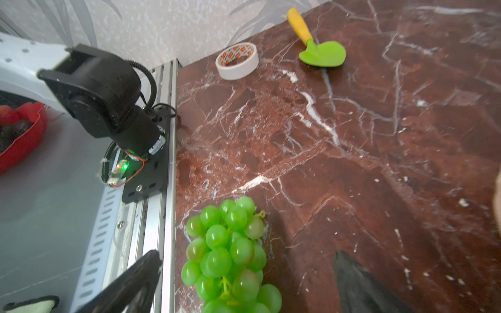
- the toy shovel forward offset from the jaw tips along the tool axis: 305 millimetres
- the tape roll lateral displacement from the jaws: Right by 6 millimetres
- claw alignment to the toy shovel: Right by 155 millimetres / up by 100 millimetres
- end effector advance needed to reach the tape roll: 404 millimetres
